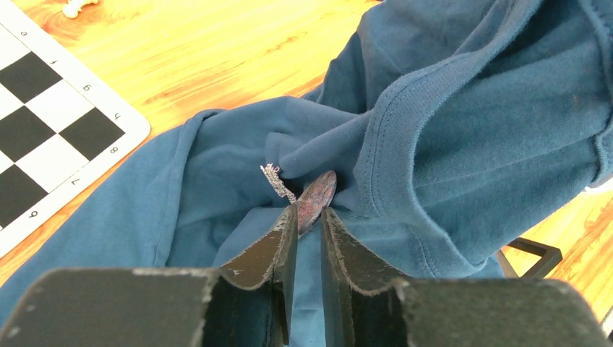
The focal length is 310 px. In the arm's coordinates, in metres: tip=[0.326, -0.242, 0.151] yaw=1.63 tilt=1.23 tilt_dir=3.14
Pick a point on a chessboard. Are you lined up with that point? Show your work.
Chessboard: pixel (44, 130)
Where the gripper would land if it went straight down: (307, 215)
Error right in the image ≈ -0.201 m
Error up in the image ≈ 0.086 m
Image right, in the arm's axes = (cos(yaw), sin(yaw)) = (cos(1.63), sin(1.63)) = (-0.059, 0.998)
Image up, in the arm's axes = (-sin(yaw), cos(yaw)) = (-0.998, -0.059)
Move = error right × image right + error up × image up = -0.201 × (-0.059, 0.998) + 0.086 × (-0.998, -0.059) = (-0.074, -0.206) m
Target = tip + move = (0.326, -0.242) + (-0.074, -0.206) = (0.252, -0.448) m
Length of the move = √((-0.074)² + (-0.206)²) = 0.219 m
Lined up (within 0.02 m)? 0.219 ≥ 0.02, so no
